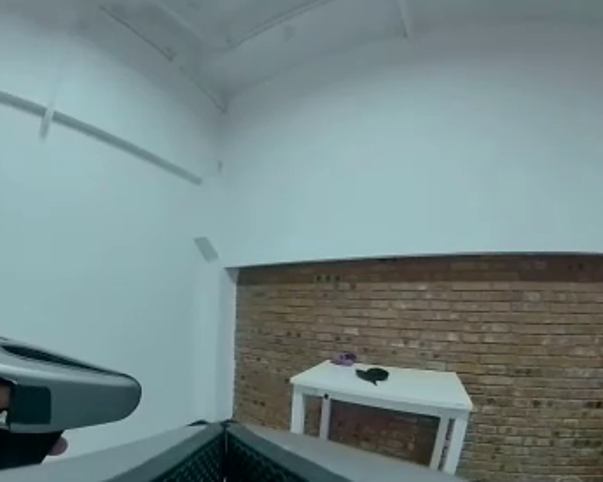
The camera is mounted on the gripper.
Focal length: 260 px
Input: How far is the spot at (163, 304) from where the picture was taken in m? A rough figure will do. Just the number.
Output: 1.6
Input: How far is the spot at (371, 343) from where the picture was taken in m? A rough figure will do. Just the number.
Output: 1.7
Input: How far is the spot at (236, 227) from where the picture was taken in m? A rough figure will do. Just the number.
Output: 2.1
